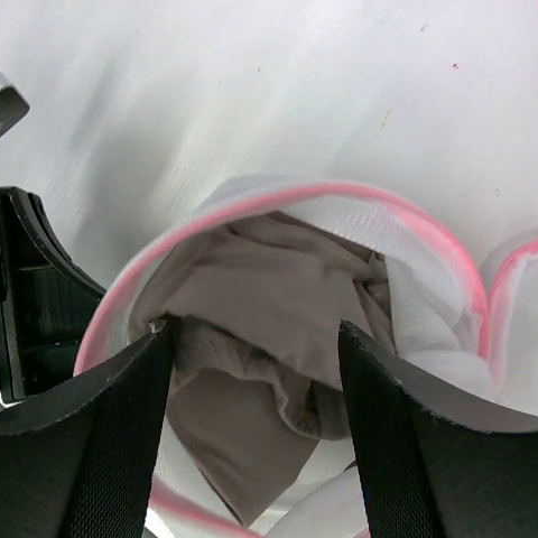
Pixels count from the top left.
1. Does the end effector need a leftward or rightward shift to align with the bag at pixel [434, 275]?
right
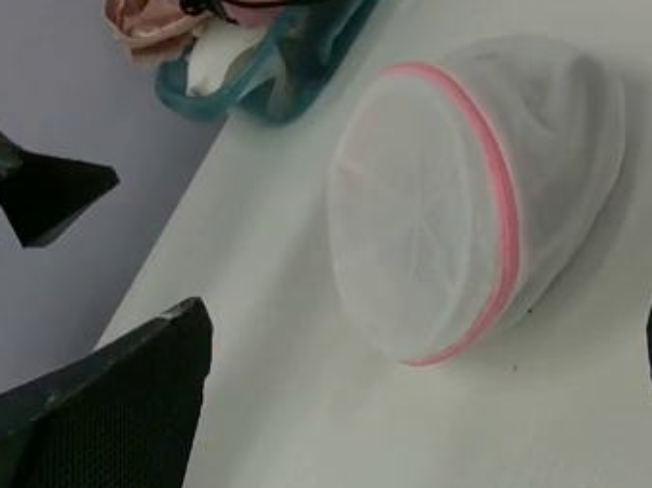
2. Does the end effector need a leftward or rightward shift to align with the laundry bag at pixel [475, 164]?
right
